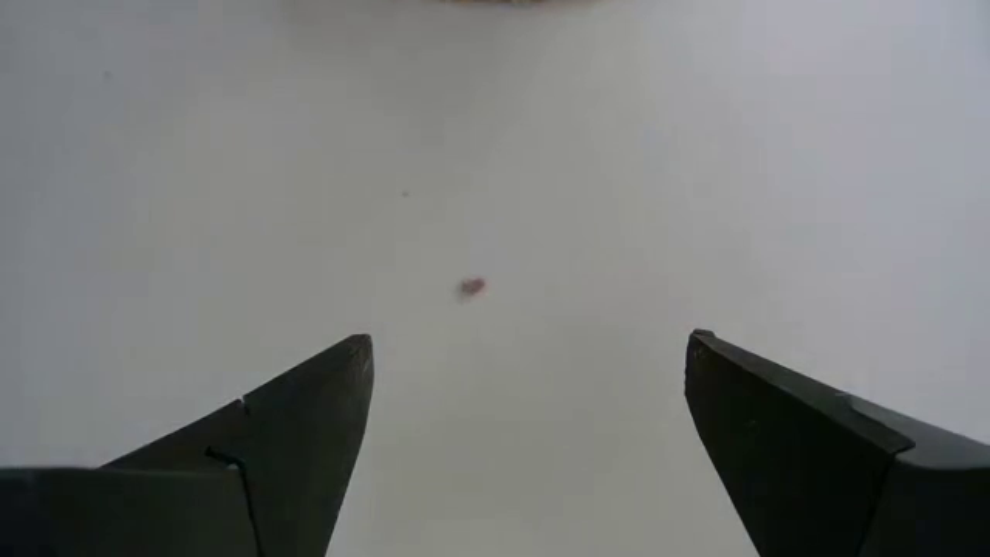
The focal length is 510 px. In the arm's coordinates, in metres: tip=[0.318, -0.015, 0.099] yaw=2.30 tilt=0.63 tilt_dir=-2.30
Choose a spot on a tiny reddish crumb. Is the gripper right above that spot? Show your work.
Tiny reddish crumb: pixel (472, 285)
Going straight down, the gripper lands at: (537, 387)
Offset right in the image: about -0.027 m
Offset up in the image: about 0.043 m
Image right, in the arm's axes = (cos(yaw), sin(yaw)) = (cos(2.30), sin(2.30)) = (-0.666, 0.746)
Image up, in the arm's axes = (-sin(yaw), cos(yaw)) = (-0.746, -0.666)
Move = offset right * image right + offset up * image up = -0.027 * (-0.666, 0.746) + 0.043 * (-0.746, -0.666) = (-0.014, -0.049) m
New position = tip + move = (0.318, -0.015) + (-0.014, -0.049) = (0.304, -0.064) m
Length of the move = sqrt((-0.014)^2 + (-0.049)^2) = 0.051 m
Lined up (within 0.02 m)? 0.051 >= 0.02, so no
